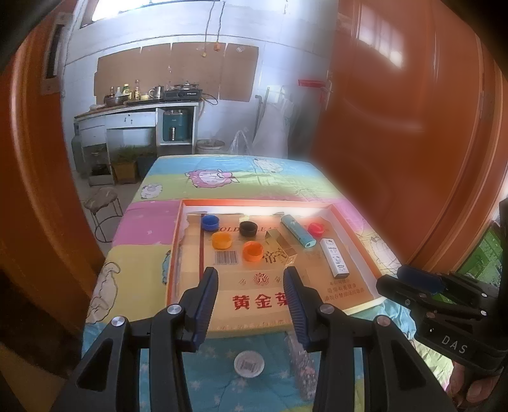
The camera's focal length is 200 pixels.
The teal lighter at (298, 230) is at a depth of 332 mm.
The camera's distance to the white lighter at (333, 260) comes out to 284 mm.
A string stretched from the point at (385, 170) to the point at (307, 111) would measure 1182 mm.
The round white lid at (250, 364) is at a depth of 160 mm.
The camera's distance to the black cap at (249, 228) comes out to 320 mm.
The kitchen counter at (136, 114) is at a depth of 1208 mm.
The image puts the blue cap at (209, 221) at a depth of 321 mm.
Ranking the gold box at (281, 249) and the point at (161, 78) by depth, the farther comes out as the point at (161, 78).
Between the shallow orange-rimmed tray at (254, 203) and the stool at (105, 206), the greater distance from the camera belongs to the stool.
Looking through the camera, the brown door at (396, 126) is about 496 mm away.
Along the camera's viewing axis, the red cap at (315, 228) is 345 mm out.
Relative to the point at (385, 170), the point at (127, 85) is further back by 739 mm.
